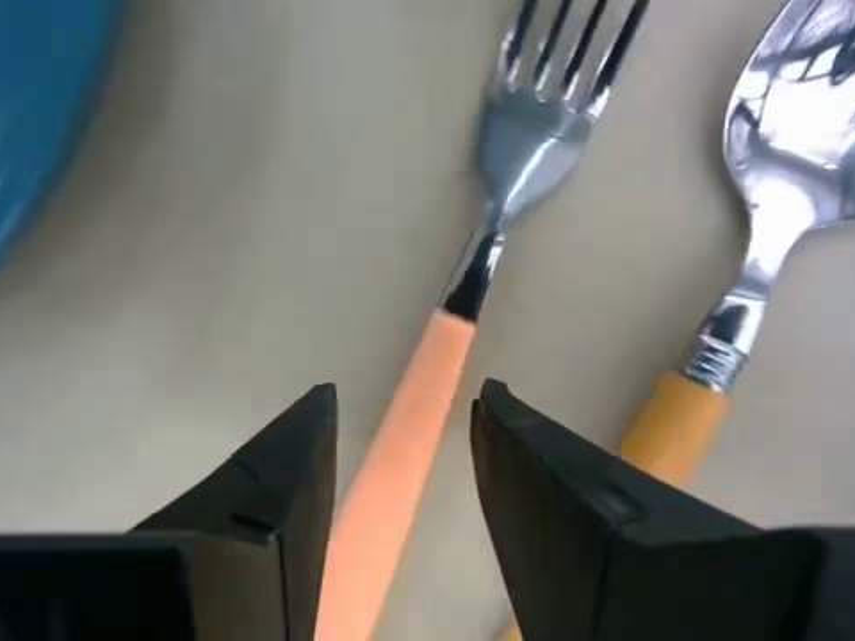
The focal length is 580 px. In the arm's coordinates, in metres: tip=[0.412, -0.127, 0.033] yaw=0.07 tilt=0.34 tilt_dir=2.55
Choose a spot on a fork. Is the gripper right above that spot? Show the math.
Fork: pixel (481, 267)
Spot straight below the gripper: (436, 392)
Offset right in the image ≈ 0.009 m
Offset up in the image ≈ 0.027 m
Image right, in the arm's axes = (cos(yaw), sin(yaw)) = (cos(0.07), sin(0.07)) = (0.998, 0.070)
Image up, in the arm's axes = (-sin(yaw), cos(yaw)) = (-0.070, 0.998)
Move = offset right × image right + offset up × image up = 0.009 × (0.998, 0.070) + 0.027 × (-0.070, 0.998) = (0.007, 0.028) m
New position = tip + move = (0.412, -0.127) + (0.007, 0.028) = (0.419, -0.099) m
Length of the move = √(0.007² + 0.028²) = 0.029 m
Lined up (within 0.02 m)? 0.029 ≥ 0.02, so no
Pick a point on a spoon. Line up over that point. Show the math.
Spoon: pixel (793, 145)
Spot straight below the gripper: (436, 392)
Offset right in the image ≈ 0.067 m
Offset up in the image ≈ 0.051 m
Image right, in the arm's axes = (cos(yaw), sin(yaw)) = (cos(0.07), sin(0.07)) = (0.998, 0.070)
Image up, in the arm's axes = (-sin(yaw), cos(yaw)) = (-0.070, 0.998)
Move = offset right × image right + offset up × image up = 0.067 × (0.998, 0.070) + 0.051 × (-0.070, 0.998) = (0.063, 0.056) m
New position = tip + move = (0.412, -0.127) + (0.063, 0.056) = (0.475, -0.071) m
Length of the move = √(0.063² + 0.056²) = 0.084 m
Lined up before moving (within 0.02 m)? 0.084 ≥ 0.02, so no
